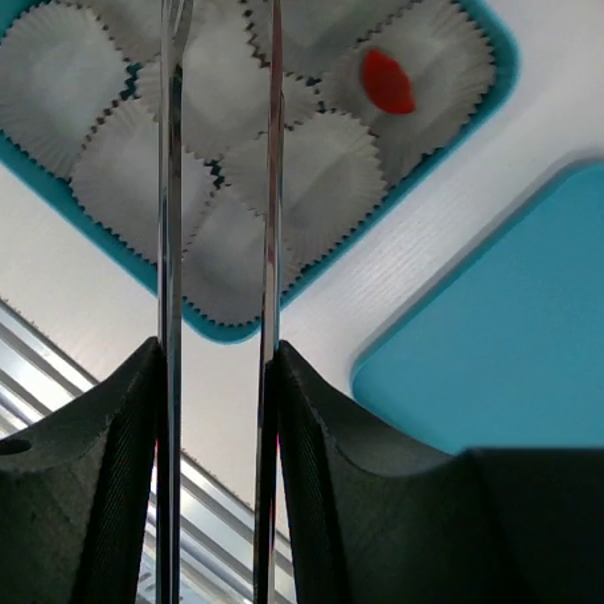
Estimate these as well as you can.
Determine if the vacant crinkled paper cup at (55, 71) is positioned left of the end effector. Yes
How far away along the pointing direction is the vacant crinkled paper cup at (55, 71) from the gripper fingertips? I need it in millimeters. 176 mm
